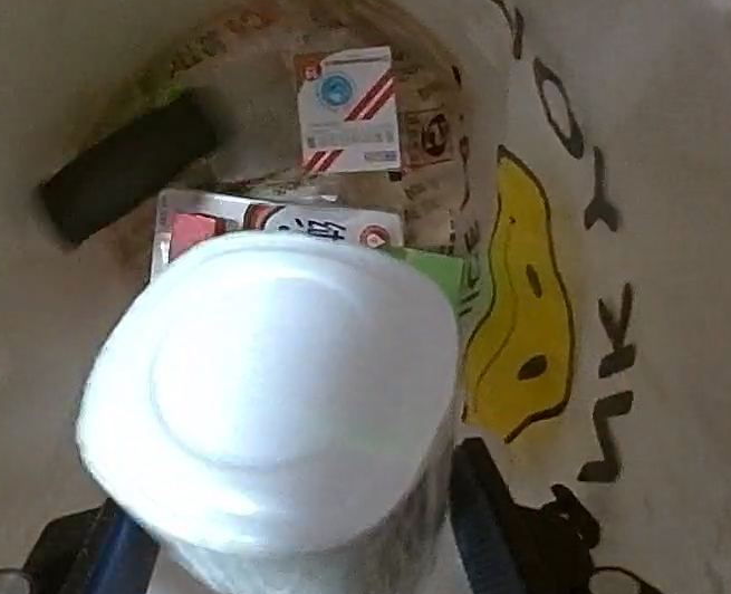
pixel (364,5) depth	0.28 meters
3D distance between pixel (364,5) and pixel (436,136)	0.07 meters
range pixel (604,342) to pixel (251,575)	0.10 meters
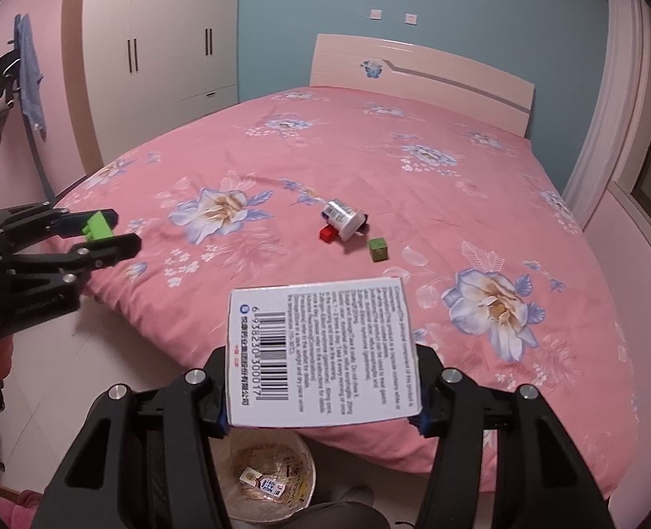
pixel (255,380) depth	0.07 meters
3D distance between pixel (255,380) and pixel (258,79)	2.89 meters
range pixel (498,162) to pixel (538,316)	0.91 meters
